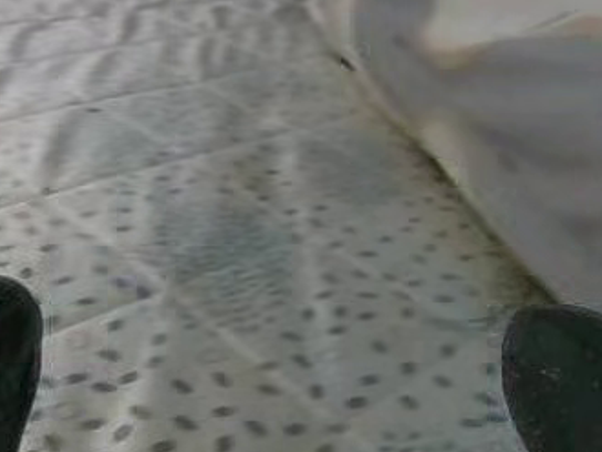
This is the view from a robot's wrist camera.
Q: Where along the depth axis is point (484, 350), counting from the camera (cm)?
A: 32.3 cm
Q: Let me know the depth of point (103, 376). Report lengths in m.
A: 0.266 m
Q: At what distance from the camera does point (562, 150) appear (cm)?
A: 30.2 cm
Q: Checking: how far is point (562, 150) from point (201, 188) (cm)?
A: 19.0 cm
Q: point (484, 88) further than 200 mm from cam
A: yes
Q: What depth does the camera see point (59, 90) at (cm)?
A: 50.6 cm
